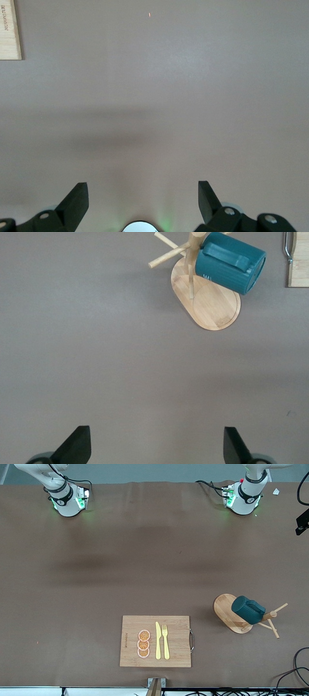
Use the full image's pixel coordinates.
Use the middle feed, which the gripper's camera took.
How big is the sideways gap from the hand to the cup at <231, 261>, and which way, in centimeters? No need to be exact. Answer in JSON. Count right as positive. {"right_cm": 10}
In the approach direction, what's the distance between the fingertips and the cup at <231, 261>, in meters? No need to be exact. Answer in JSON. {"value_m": 0.20}
